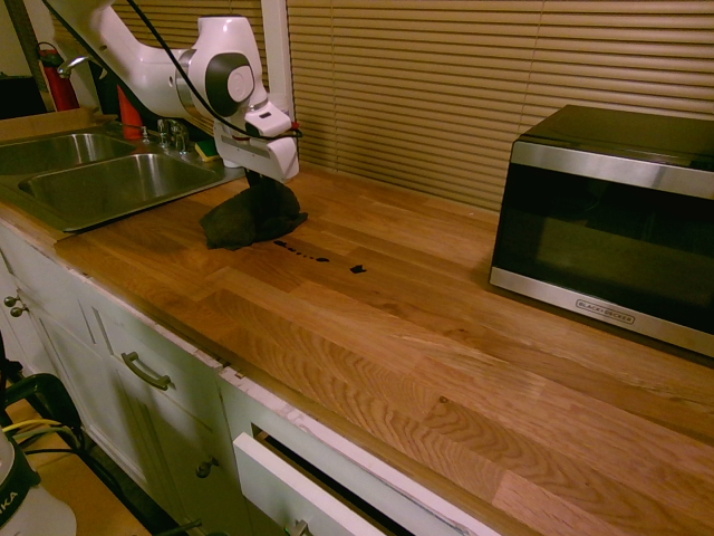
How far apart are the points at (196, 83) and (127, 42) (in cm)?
10.3
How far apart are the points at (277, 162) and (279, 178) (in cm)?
3.4
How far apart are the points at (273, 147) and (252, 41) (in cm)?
16.0
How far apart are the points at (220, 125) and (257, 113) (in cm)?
11.5
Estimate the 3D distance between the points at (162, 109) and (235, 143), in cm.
16.9
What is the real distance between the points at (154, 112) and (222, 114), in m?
0.108
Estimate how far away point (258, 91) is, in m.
0.714
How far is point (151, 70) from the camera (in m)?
0.614
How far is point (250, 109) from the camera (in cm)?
71.5
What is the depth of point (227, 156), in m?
0.840
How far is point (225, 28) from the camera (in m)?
0.634
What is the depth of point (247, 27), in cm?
66.3
